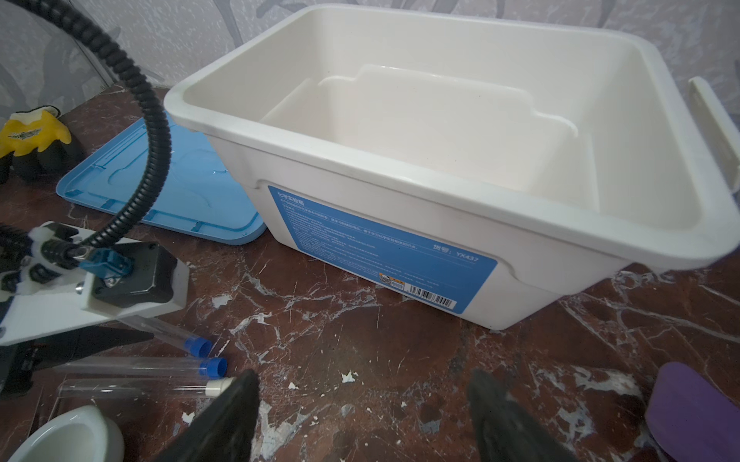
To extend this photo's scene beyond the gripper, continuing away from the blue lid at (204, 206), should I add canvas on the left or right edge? right
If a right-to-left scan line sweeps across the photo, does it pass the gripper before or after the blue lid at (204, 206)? before
